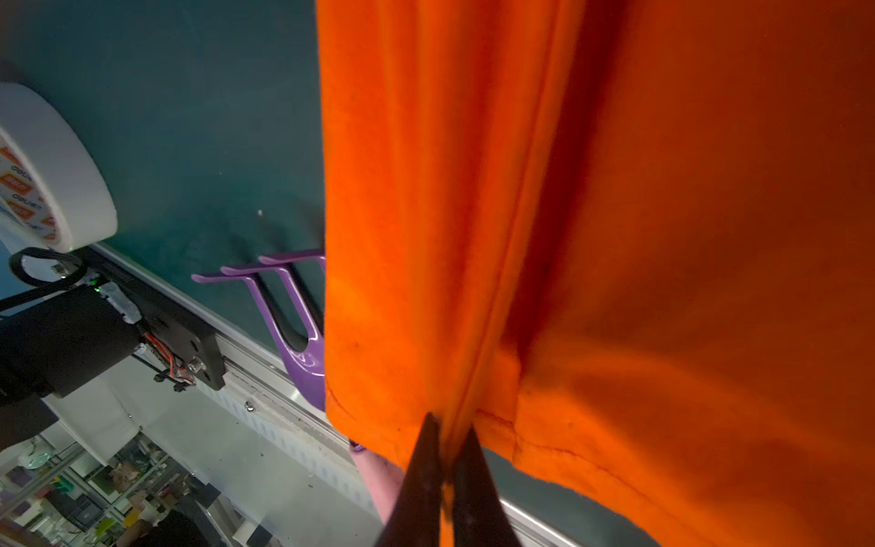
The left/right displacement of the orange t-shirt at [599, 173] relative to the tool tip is 3.7 centimeters right.
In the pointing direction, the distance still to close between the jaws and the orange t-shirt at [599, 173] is 0.7 centimeters.
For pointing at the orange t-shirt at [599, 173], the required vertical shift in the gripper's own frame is up.
